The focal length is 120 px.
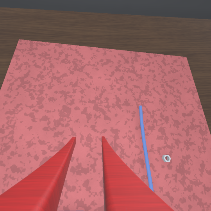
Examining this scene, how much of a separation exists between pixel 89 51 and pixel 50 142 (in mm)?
243

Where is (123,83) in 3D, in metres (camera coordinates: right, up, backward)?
(0.043, 0.055, -0.302)

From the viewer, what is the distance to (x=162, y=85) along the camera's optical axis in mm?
318

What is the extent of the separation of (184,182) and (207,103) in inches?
7.96

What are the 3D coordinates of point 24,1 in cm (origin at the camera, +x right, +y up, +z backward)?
(-25.2, 32.3, -36.2)

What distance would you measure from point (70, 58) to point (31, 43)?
110 mm

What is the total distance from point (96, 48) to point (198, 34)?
357 millimetres

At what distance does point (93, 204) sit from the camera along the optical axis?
20.3 centimetres

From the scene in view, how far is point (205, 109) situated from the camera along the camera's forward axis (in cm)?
31.3

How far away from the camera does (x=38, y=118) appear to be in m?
0.239

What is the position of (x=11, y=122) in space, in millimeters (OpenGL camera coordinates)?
(-184, -33, -228)

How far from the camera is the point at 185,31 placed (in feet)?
1.376

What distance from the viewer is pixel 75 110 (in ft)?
0.845

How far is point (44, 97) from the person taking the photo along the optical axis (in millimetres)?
257

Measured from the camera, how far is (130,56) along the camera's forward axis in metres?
0.339

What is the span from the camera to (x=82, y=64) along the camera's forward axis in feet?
0.999
